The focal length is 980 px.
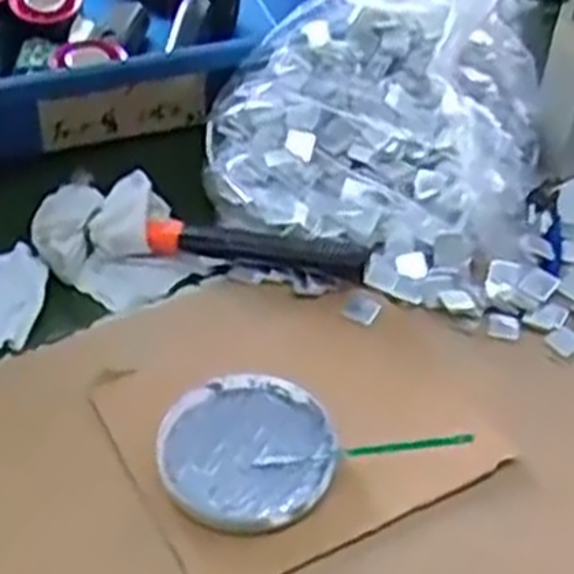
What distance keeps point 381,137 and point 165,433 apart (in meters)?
0.291

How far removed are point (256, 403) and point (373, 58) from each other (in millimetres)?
325

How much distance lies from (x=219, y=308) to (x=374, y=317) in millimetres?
102

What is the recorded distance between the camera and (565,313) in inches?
25.67

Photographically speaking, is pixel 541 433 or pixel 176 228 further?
pixel 176 228

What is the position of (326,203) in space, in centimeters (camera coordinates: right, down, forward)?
(2.8, -5.7, 69.9)

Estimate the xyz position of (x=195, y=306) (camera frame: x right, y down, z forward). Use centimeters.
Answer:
(-6.0, 1.3, 63.8)

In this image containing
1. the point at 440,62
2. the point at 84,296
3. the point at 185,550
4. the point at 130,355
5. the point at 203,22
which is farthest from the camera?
the point at 203,22

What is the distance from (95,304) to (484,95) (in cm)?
33.6

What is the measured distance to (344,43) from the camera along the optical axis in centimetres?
78.0

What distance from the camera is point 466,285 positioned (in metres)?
0.663

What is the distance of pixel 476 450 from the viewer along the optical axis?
1.870 ft

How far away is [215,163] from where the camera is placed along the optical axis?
0.733 meters

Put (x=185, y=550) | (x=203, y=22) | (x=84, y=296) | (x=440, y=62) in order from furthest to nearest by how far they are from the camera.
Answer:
(x=203, y=22) > (x=440, y=62) > (x=84, y=296) > (x=185, y=550)

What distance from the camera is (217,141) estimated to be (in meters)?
0.744

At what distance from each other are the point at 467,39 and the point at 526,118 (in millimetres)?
86

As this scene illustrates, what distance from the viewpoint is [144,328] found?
2.040ft

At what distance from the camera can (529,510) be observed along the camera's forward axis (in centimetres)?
56.0

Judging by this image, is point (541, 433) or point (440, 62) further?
point (440, 62)

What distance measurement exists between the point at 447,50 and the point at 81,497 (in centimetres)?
43.3

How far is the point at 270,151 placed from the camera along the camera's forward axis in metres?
0.731

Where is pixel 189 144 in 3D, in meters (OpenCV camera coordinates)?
(-0.078, -0.113, 0.809)

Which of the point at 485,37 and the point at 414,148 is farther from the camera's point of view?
the point at 485,37
